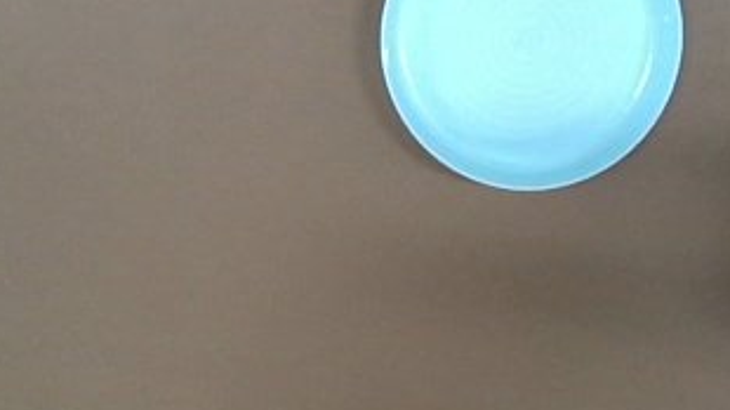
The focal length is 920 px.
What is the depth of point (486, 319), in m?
0.60
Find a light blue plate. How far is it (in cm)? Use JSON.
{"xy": [533, 17], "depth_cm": 57.1}
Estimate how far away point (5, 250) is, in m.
0.58
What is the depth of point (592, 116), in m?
0.58
